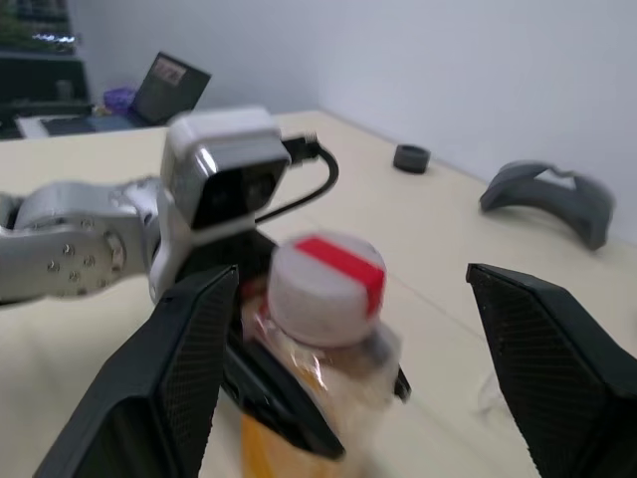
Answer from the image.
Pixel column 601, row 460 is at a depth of 61mm.
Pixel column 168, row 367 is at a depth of 60mm.
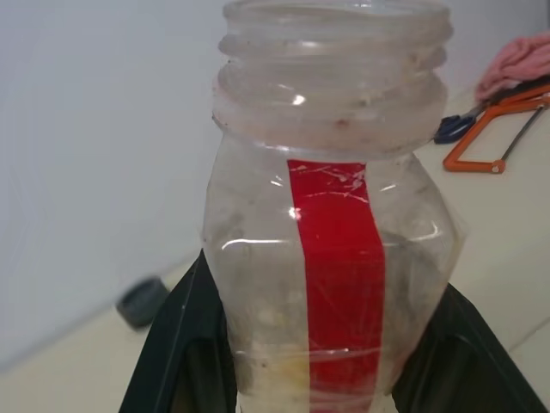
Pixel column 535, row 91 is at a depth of 480mm.
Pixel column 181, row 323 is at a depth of 61mm.
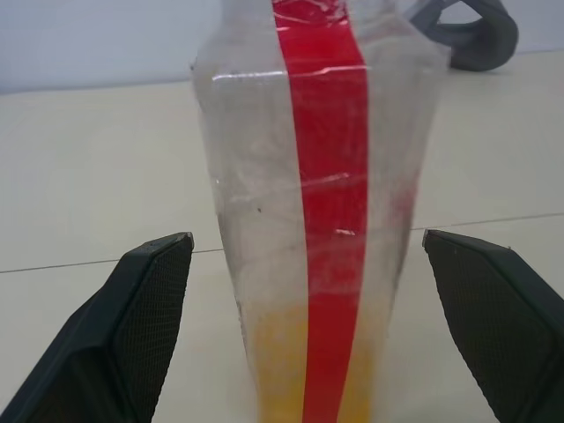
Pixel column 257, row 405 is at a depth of 113mm.
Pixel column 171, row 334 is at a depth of 81mm.
